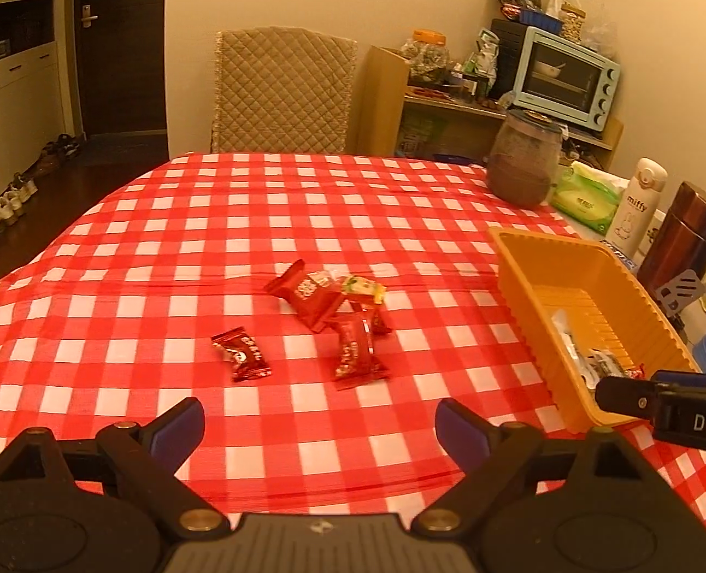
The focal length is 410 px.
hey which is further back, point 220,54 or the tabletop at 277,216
I think point 220,54.

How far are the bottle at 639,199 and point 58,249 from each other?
Best guess: 34.1 inches.

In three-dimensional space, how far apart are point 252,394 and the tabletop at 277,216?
Looks like 11.2 inches.

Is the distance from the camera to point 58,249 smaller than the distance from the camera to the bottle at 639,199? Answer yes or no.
Yes

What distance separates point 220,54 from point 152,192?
That's roughly 28.5 inches.

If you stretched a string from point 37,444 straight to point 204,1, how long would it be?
I'd say 58.5 inches.

